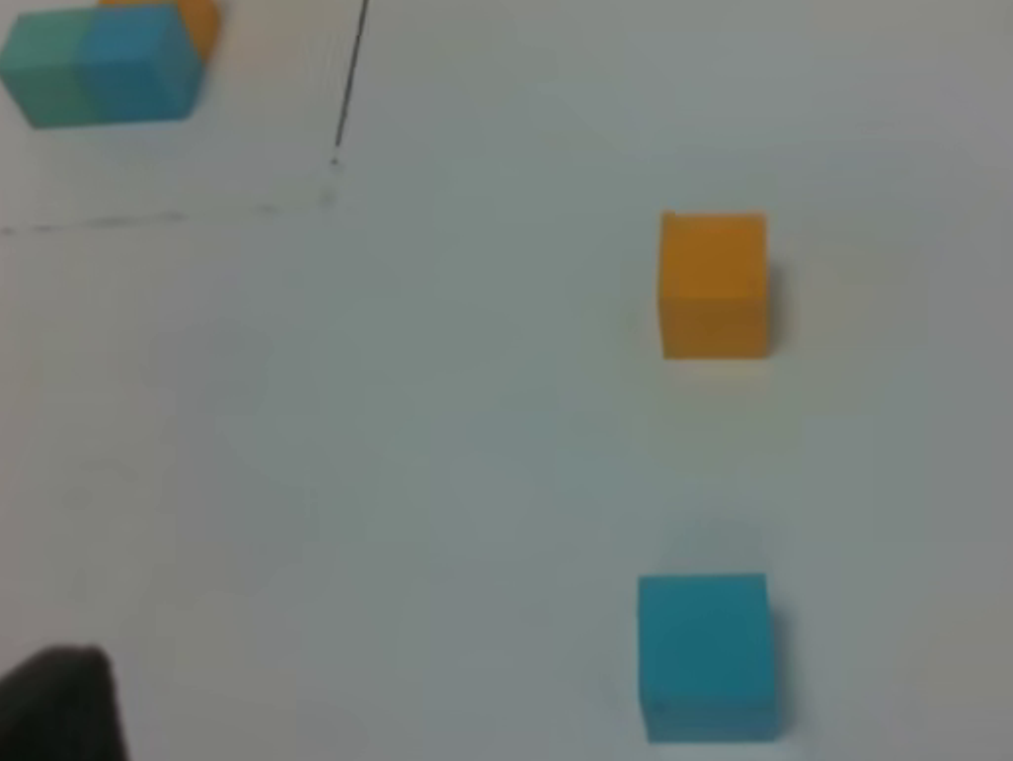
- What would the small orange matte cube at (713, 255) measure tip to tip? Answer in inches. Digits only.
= 2.0
